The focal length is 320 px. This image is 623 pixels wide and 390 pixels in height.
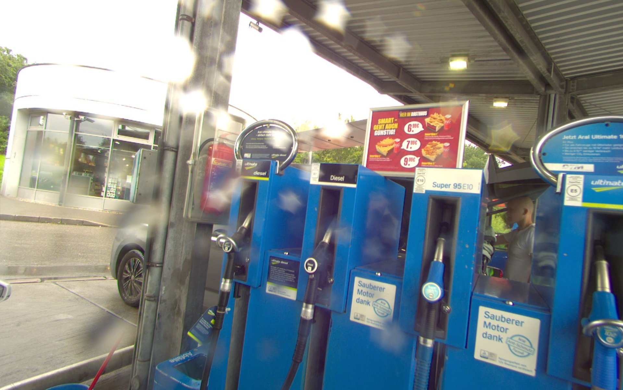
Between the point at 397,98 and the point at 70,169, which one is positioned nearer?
the point at 397,98

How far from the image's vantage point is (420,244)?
222 centimetres

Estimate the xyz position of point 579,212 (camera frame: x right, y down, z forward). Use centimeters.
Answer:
(96, 3, 116)

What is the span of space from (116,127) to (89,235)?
660 centimetres

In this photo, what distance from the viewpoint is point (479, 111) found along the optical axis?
1252 millimetres

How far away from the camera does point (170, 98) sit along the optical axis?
2149 millimetres

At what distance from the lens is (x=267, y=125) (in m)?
1.34

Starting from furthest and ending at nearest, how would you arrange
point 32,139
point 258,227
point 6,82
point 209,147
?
point 6,82
point 32,139
point 258,227
point 209,147

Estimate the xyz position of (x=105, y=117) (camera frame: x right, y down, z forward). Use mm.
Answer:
(-8416, -3353, 13018)

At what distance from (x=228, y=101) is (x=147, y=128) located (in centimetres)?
1335

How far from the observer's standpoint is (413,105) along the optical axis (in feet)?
4.46

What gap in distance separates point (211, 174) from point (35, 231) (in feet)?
28.3

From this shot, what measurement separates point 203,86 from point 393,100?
49.1 inches

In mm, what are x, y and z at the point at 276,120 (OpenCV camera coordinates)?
(-162, -354, 1411)

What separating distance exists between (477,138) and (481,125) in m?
0.06

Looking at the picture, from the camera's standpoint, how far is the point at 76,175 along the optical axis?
13.5 meters

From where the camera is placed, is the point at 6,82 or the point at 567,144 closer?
the point at 567,144

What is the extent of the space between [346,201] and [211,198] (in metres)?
0.95

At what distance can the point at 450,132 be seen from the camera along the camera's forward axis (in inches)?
52.7

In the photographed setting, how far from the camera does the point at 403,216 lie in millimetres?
1536

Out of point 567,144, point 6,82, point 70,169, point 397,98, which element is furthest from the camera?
point 6,82

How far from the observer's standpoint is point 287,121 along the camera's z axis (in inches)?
53.7

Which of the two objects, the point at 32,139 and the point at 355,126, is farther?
the point at 32,139
